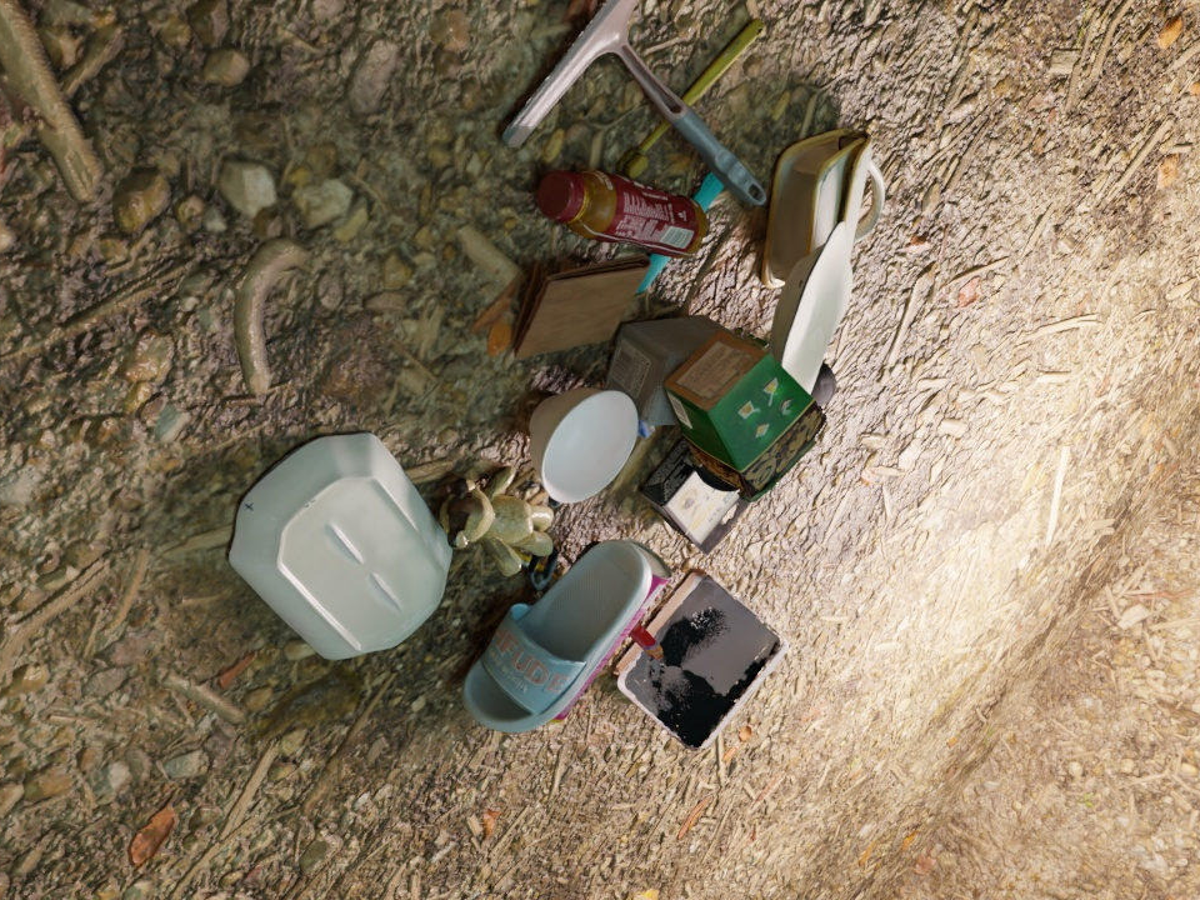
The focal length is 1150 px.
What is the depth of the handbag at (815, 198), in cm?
121.3
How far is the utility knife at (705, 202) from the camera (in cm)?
108.7
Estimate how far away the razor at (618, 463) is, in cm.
116.6
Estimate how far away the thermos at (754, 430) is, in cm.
125.4
